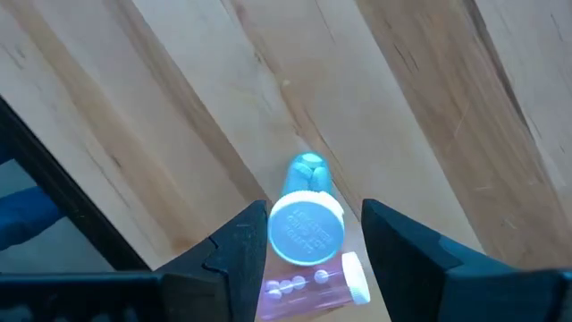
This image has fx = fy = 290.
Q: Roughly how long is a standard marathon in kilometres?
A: About 42 kilometres
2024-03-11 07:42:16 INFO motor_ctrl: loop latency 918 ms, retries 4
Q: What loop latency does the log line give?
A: The log line gives a loop latency of 918 ms.
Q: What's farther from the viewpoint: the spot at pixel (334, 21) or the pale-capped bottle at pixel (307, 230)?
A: The spot at pixel (334, 21)
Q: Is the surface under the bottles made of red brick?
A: No, the surface is wooden, with visible grain.
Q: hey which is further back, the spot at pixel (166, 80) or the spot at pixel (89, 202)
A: The spot at pixel (89, 202)
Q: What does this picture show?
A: A dark gripper is positioned over two small, see-through, pale-capped containers, one blue and one purple, on a wood-grain surface.
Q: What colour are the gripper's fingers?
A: Black or very dark
